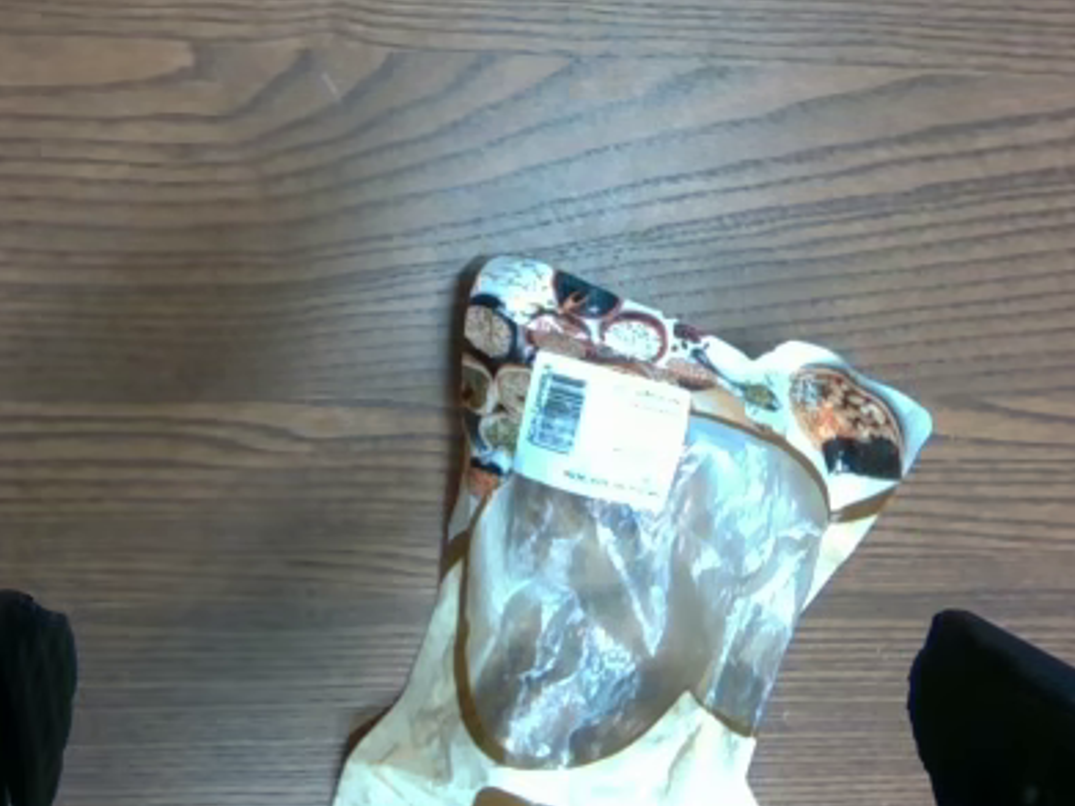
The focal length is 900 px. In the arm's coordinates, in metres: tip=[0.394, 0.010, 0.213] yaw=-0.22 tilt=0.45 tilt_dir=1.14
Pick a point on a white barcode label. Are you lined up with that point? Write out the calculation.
White barcode label: at (606, 416)
Where the gripper would land: (420, 421)
Gap right in the image: about 0.055 m
Gap up in the image: about 0.006 m
Image right, in the arm's axes = (cos(yaw), sin(yaw)) = (cos(-0.22), sin(-0.22)) = (0.976, -0.218)
Image up, in the arm's axes = (-sin(yaw), cos(yaw)) = (0.218, 0.976)
Move = gap right * image right + gap up * image up = 0.055 * (0.976, -0.218) + 0.006 * (0.218, 0.976) = (0.055, -0.006) m
Target = tip + move = (0.394, 0.010) + (0.055, -0.006) = (0.449, 0.004) m
Distance to move = sqrt(0.055^2 + (-0.006)^2) = 0.055 m
Lined up (within 0.02 m)? 0.055 >= 0.02, so no
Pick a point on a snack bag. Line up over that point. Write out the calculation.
Snack bag: at (685, 471)
Where the gripper would land: (420, 421)
Gap right in the image: about 0.080 m
Gap up in the image: about -0.010 m
Image right, in the arm's axes = (cos(yaw), sin(yaw)) = (cos(-0.22), sin(-0.22)) = (0.976, -0.218)
Image up, in the arm's axes = (-sin(yaw), cos(yaw)) = (0.218, 0.976)
Move = gap right * image right + gap up * image up = 0.080 * (0.976, -0.218) + (-0.010) * (0.218, 0.976) = (0.076, -0.027) m
Target = tip + move = (0.394, 0.010) + (0.076, -0.027) = (0.470, -0.017) m
Distance to move = sqrt(0.076^2 + (-0.027)^2) = 0.081 m
Lined up to begin with (within 0.02 m)? 0.081 >= 0.02, so no
